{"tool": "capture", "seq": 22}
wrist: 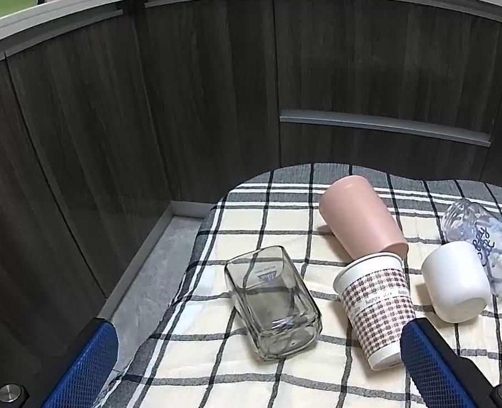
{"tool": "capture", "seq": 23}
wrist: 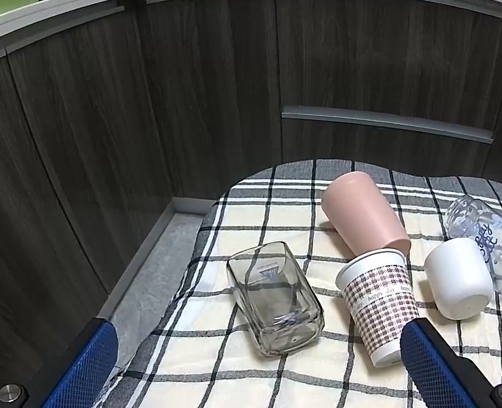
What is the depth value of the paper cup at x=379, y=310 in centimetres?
26.9 centimeters
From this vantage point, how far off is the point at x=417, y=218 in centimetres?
43.4 centimeters
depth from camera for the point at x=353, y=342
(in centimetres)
30.2 centimeters
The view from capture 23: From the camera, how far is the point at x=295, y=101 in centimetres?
87.0 centimeters
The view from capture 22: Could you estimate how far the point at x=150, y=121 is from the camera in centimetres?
99.1 centimeters
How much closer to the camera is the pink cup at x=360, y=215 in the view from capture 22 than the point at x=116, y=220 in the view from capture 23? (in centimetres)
50.7 centimeters
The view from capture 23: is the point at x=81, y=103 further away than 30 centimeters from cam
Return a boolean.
true
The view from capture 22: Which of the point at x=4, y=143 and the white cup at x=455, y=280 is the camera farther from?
the point at x=4, y=143
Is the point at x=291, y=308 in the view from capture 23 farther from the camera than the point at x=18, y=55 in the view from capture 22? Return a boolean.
false
